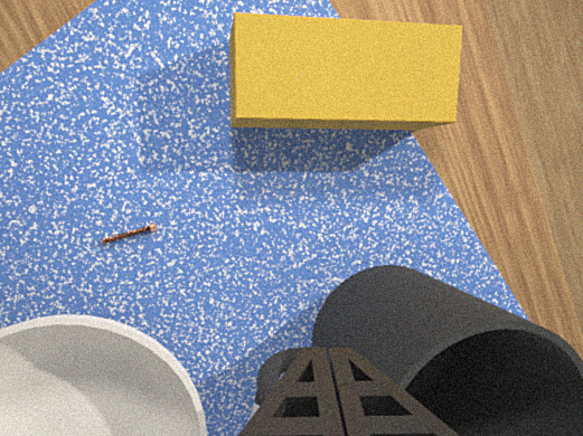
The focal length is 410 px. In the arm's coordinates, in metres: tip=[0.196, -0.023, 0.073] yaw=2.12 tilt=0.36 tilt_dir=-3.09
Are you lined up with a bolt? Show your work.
Bolt: at (130, 234)
Where the gripper would land: (256, 261)
Error right in the picture ≈ -0.062 m
Error up in the picture ≈ 0.018 m
Picture right, in the arm's axes = (cos(yaw), sin(yaw)) = (cos(2.12), sin(2.12)) = (-0.522, 0.853)
Picture up, in the arm's axes = (-sin(yaw), cos(yaw)) = (-0.853, -0.522)
Move = error right × picture right + error up × picture up = -0.062 × (-0.522, 0.853) + 0.018 × (-0.853, -0.522) = (0.017, -0.062) m
New position = tip + move = (0.196, -0.023) + (0.017, -0.062) = (0.213, -0.085) m
Distance to move = √(0.017² + (-0.062)²) = 0.064 m
Lined up (within 0.02 m)? 0.064 ≥ 0.02, so no
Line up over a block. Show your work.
Block: at (341, 73)
Where the gripper would land: (256, 261)
Error right in the picture ≈ 0.035 m
Error up in the picture ≈ 0.086 m
Picture right, in the arm's axes = (cos(yaw), sin(yaw)) = (cos(2.12), sin(2.12)) = (-0.522, 0.853)
Picture up, in the arm's axes = (-sin(yaw), cos(yaw)) = (-0.853, -0.522)
Move = error right × picture right + error up × picture up = 0.035 × (-0.522, 0.853) + 0.086 × (-0.853, -0.522) = (-0.092, -0.015) m
New position = tip + move = (0.196, -0.023) + (-0.092, -0.015) = (0.104, -0.038) m
Distance to move = √((-0.092)² + (-0.015)²) = 0.093 m
Lined up before moving (within 0.02 m)? 0.093 ≥ 0.02, so no
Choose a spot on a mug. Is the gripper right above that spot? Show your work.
Mug: at (468, 380)
Where the gripper would land: (256, 261)
Error right in the picture ≈ 0.109 m
Error up in the picture ≈ -0.068 m
Picture right, in the arm's axes = (cos(yaw), sin(yaw)) = (cos(2.12), sin(2.12)) = (-0.522, 0.853)
Picture up, in the arm's axes = (-sin(yaw), cos(yaw)) = (-0.853, -0.522)
Move = error right × picture right + error up × picture up = 0.109 × (-0.522, 0.853) + (-0.068) × (-0.853, -0.522) = (0.001, 0.128) m
New position = tip + move = (0.196, -0.023) + (0.001, 0.128) = (0.197, 0.105) m
Distance to move = √(0.001² + 0.128²) = 0.128 m
Lined up (within 0.02 m)? 0.128 ≥ 0.02, so no
